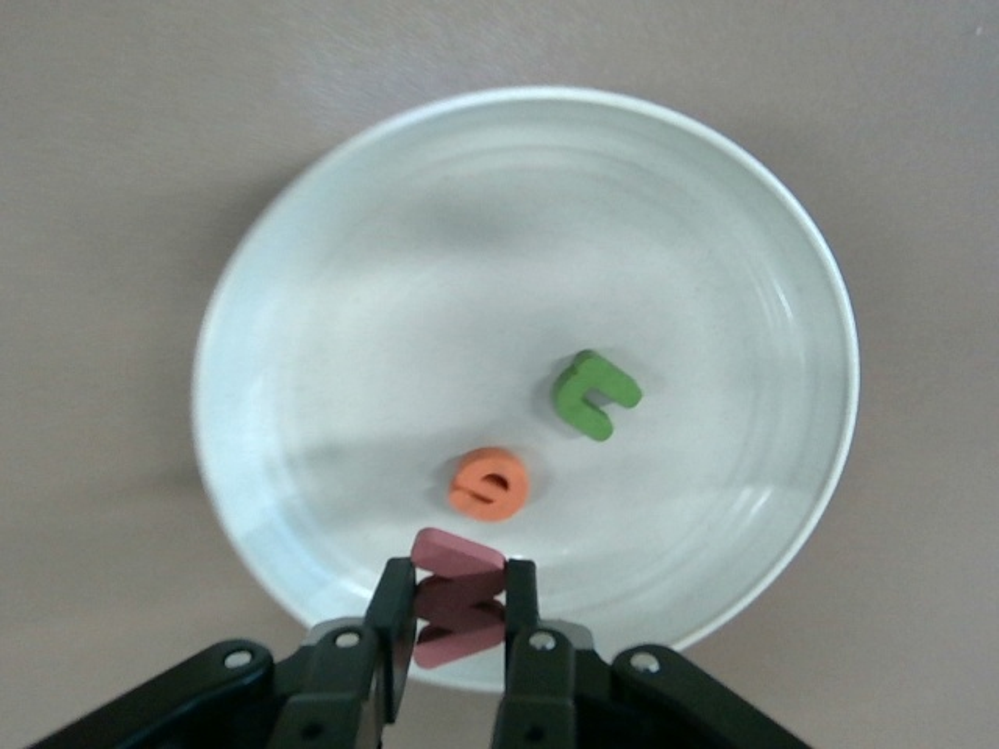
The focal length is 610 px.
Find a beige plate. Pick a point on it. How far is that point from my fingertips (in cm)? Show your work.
Where the fingertips would meet: at (463, 596), depth ≈ 16.4 cm
Beige plate: at (312, 250), depth ≈ 17.4 cm
Ahead = object depth − fingertip depth = 17.4 − 16.4 = 1.0 cm
Right of the fingertips ≈ -4.4 cm
Down from the fingertips ≈ -9.6 cm
Total distance = √(ahead² + right² + down²) = √(1.0² + (-4.4)² + (-9.6)²) = 10.6 cm
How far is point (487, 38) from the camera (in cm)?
16.5
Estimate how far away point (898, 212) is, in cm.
18.9
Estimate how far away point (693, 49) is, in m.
0.169
